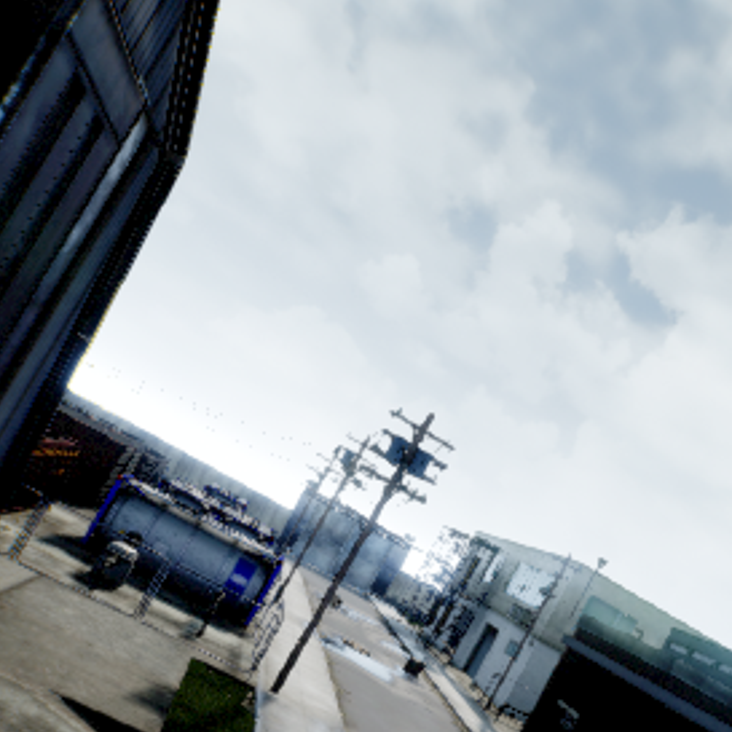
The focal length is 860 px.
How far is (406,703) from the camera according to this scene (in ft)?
118

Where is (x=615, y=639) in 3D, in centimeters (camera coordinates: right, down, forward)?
(1056, 1159, 3369)

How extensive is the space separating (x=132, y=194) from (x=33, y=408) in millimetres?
5744

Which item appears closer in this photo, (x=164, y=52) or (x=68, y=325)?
(x=164, y=52)

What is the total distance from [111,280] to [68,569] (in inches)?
422

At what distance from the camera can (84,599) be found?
23432mm

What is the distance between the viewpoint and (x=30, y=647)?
57.6 feet

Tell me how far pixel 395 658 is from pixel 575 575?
11.7 m

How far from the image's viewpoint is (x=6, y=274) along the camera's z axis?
16902 millimetres

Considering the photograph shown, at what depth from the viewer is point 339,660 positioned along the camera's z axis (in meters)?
38.0

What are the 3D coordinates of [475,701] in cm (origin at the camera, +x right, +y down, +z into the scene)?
(634, 1941, 4630)

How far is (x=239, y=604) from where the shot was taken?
33435 millimetres

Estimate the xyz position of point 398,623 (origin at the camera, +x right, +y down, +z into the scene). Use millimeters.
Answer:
(2743, 21199, 67322)

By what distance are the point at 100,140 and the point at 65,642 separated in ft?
33.6

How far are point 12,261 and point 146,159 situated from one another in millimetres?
5284

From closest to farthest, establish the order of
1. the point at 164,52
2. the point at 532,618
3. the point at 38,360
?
1. the point at 164,52
2. the point at 38,360
3. the point at 532,618

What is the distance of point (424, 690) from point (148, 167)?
99.8 ft

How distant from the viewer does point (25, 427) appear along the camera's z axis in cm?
2249

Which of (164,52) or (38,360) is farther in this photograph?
(38,360)

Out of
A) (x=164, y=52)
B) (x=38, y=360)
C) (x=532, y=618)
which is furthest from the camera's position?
(x=532, y=618)

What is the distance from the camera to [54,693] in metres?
15.8

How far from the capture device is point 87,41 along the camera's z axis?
14.9 m
